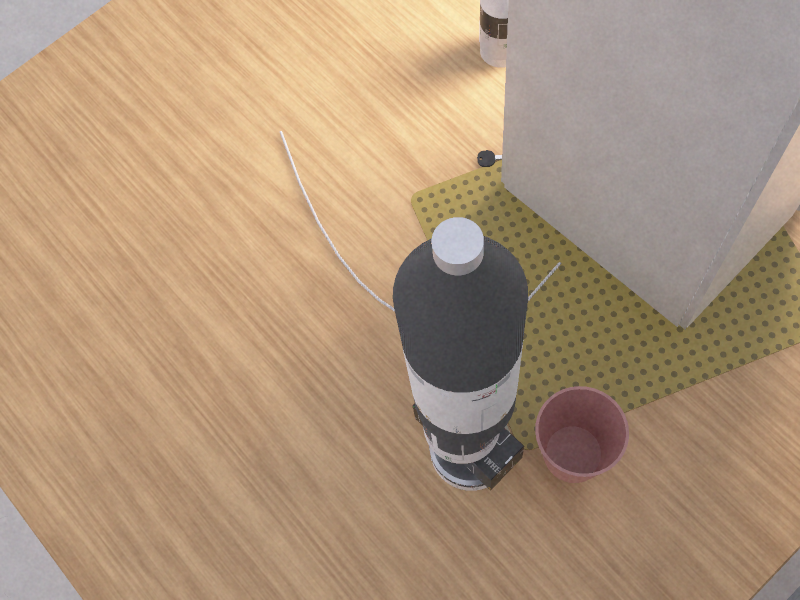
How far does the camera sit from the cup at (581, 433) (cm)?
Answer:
101.9 cm
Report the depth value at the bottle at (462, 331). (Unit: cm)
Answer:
60.2 cm
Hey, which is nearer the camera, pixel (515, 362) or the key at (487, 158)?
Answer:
pixel (515, 362)
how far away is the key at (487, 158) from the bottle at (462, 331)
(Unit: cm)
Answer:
58.5 cm
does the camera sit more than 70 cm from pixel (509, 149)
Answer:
yes
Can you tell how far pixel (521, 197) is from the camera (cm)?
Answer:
112.4 cm
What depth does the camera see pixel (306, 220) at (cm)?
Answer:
114.7 cm
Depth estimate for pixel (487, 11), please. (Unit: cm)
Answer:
112.0 cm
